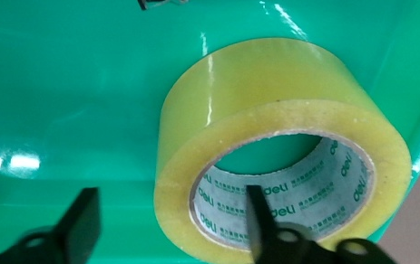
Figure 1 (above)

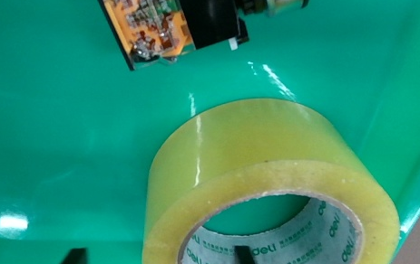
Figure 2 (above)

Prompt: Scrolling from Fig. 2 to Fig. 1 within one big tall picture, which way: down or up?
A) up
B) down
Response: B)

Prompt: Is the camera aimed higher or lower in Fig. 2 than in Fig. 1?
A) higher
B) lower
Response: A)

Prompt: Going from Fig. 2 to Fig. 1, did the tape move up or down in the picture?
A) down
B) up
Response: B)

